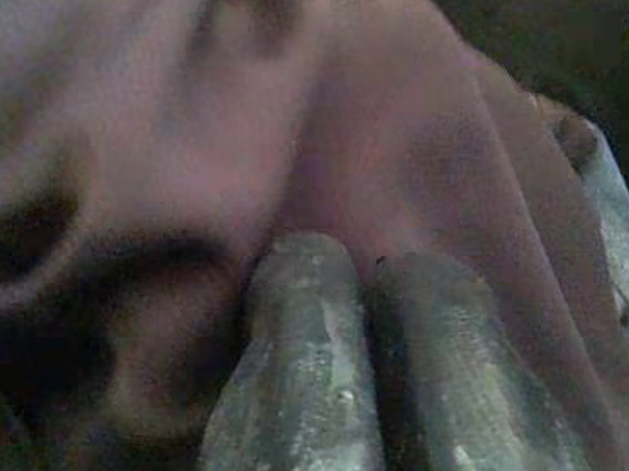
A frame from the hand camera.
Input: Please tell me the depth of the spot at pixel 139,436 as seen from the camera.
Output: 8.4 cm
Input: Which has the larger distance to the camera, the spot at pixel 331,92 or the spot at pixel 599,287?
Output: the spot at pixel 599,287
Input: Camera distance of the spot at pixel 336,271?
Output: 7.8 cm
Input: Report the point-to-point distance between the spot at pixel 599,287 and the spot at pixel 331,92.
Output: 6.7 cm
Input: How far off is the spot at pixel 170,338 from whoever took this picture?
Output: 8.2 cm
